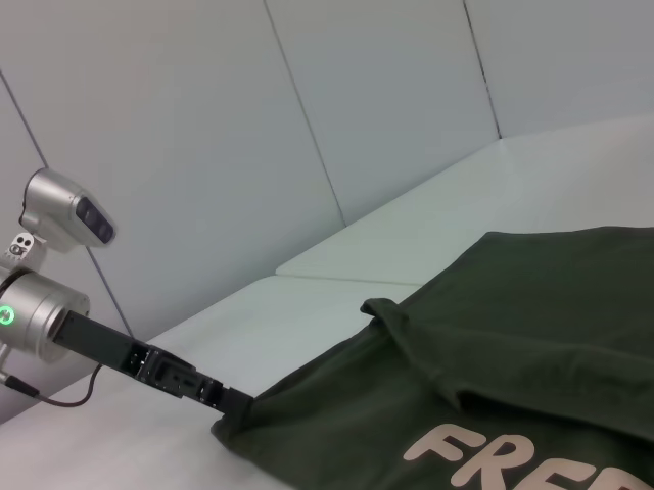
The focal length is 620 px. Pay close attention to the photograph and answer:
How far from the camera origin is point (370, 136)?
1.08 metres

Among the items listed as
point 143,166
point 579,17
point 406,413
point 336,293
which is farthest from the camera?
point 579,17

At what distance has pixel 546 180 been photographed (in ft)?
2.86

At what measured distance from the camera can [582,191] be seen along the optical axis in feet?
2.52

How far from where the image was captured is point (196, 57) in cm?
89.4

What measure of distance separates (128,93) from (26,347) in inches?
18.77

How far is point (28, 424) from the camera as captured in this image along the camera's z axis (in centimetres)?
68.9

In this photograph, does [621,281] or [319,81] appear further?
[319,81]

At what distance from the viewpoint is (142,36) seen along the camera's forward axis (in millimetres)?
849

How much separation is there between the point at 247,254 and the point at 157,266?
14.1cm

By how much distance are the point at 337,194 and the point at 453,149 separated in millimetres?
282

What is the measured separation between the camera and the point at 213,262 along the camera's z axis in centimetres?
93.0

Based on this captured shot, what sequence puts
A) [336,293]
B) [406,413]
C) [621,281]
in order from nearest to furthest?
[406,413]
[621,281]
[336,293]

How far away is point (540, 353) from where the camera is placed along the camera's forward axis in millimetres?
447

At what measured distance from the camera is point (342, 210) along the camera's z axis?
105.8cm

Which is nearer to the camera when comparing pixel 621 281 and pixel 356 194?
pixel 621 281

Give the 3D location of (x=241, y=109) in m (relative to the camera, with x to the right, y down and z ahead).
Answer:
(-0.138, -0.207, 0.939)

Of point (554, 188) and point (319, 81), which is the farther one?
point (319, 81)

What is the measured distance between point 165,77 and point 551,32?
645 mm

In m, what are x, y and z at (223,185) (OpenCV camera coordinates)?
(-0.165, -0.092, 0.930)

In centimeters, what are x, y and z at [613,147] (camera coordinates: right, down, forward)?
(40.5, -14.3, 90.2)

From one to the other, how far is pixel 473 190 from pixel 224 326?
1.458 ft

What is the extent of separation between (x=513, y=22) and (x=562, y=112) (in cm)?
18.2
